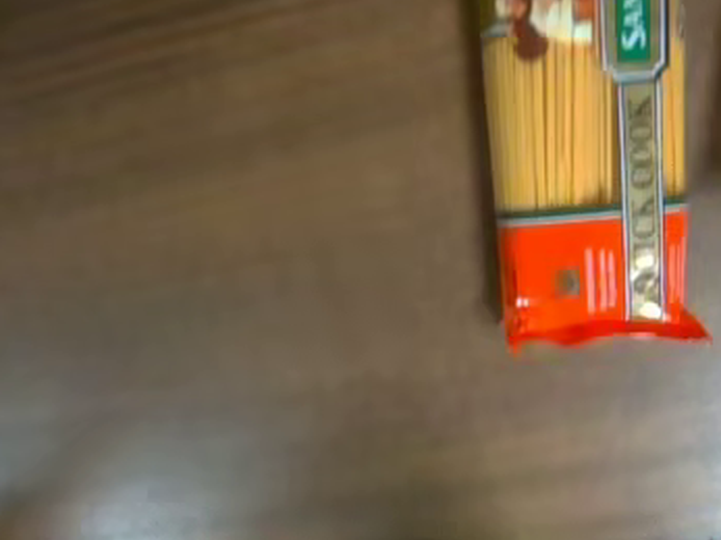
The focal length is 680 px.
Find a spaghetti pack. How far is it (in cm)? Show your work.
Position in the image: (582, 25)
Opposite edges: (493, 163), (683, 147)
Apparent size = √((683 - 493)² + (163 - 147)²) = 191 px
Real size ≈ 7.9 cm
Depth = focal length × real size / apparent size = 680 × 7.9 / 191 = 28.1 cm
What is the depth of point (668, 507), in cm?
34.8
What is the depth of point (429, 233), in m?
0.334
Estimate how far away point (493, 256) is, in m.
0.331
